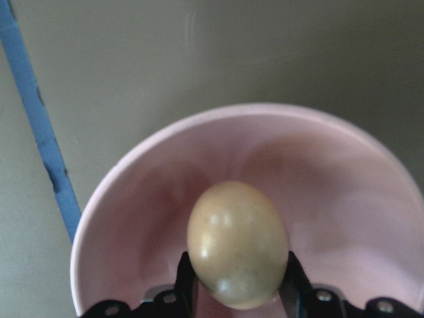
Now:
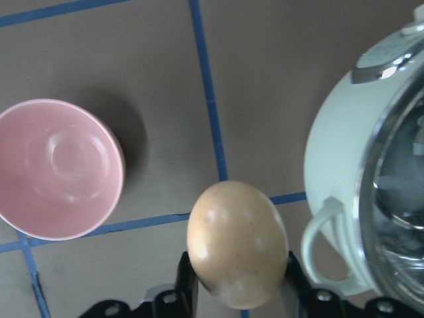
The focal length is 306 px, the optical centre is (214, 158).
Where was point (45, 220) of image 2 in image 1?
out of view
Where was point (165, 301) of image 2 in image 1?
on the gripper
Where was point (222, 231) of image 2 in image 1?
moved
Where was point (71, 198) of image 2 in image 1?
hidden
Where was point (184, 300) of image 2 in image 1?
on the gripper
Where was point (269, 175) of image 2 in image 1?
out of view
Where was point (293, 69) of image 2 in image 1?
out of view
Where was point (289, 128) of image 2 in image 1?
out of view
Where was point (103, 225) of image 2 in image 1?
out of view
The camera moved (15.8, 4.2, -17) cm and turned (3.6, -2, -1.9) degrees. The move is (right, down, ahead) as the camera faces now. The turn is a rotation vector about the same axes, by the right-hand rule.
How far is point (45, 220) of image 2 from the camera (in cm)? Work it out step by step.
Match in image 1: out of view, so can't triangulate
Depth by eye: about 30.3 cm
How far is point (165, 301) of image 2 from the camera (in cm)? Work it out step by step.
Match in image 1: it moves with the camera, so can't triangulate
Depth by eye: about 11.0 cm
